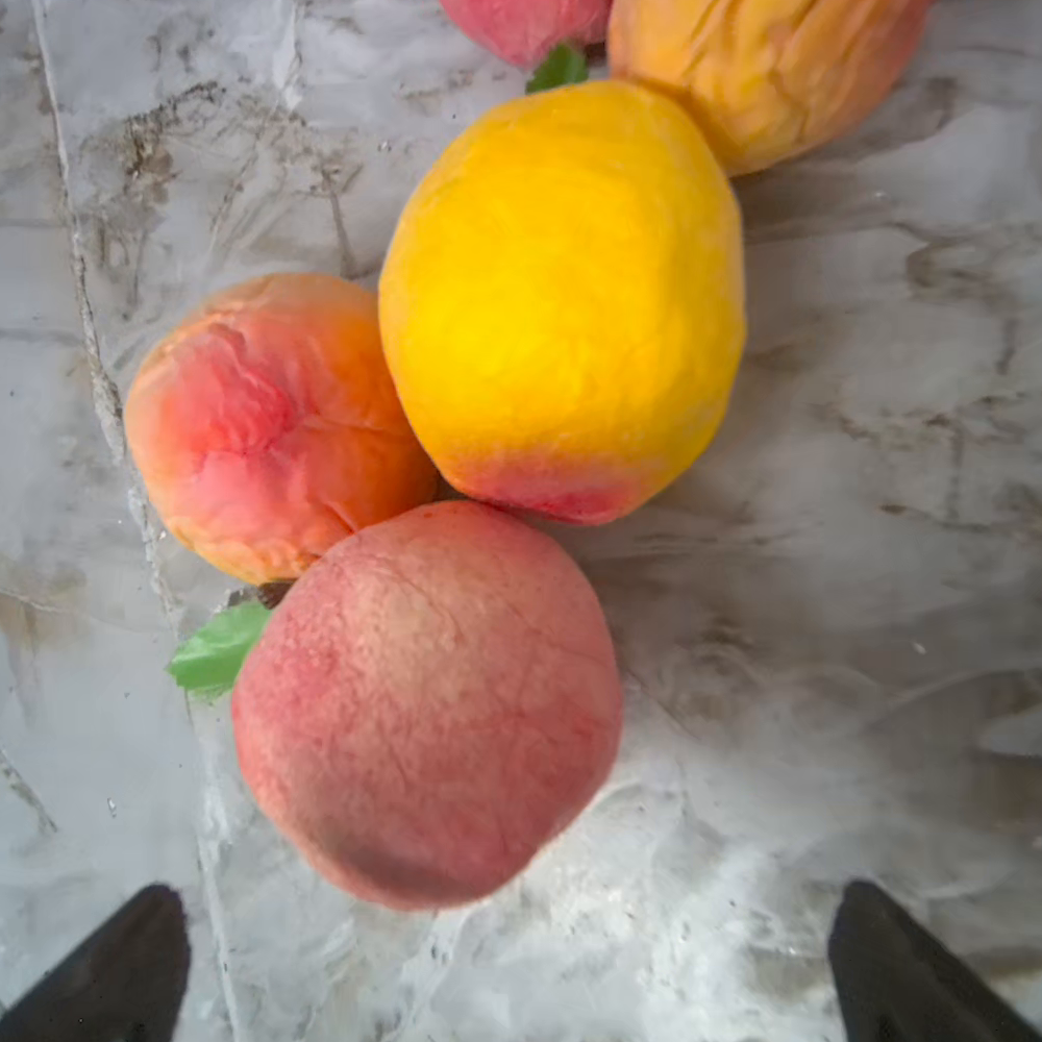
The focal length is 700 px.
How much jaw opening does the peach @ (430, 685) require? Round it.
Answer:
7 cm
